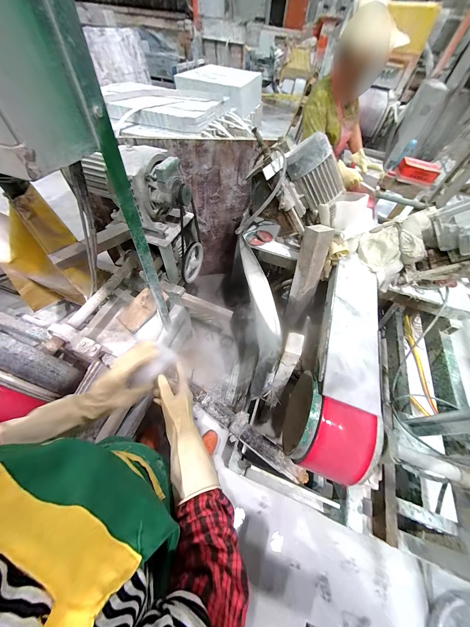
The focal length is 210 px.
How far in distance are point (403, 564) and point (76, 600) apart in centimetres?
142.8

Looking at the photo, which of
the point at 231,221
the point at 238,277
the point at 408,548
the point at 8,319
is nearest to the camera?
the point at 408,548

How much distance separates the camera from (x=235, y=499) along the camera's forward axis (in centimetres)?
101.4

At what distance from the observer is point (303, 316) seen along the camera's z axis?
3.326 ft

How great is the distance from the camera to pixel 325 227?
0.791m

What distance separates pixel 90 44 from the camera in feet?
4.671

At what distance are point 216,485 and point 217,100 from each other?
2063mm

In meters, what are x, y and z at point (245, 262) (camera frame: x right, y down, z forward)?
(0.048, -0.237, 0.967)

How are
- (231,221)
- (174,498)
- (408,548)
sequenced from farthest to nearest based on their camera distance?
1. (231,221)
2. (408,548)
3. (174,498)

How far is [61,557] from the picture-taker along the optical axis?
0.157 meters

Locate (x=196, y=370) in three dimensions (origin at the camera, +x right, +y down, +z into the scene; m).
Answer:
(-0.244, 0.357, 1.321)

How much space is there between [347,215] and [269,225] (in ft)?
1.268

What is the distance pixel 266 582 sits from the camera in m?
0.891

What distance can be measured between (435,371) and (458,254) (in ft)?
1.848

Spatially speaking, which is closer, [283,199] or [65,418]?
[65,418]

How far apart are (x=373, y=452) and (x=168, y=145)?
132.0 cm

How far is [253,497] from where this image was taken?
40.09 inches

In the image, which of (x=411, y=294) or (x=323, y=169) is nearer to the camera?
(x=323, y=169)

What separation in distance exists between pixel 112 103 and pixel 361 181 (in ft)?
5.255

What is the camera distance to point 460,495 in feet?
2.379

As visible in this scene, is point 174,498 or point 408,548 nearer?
point 174,498

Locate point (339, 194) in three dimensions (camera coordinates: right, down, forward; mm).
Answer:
(397, -453, 793)

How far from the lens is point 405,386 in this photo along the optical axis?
117.2 cm
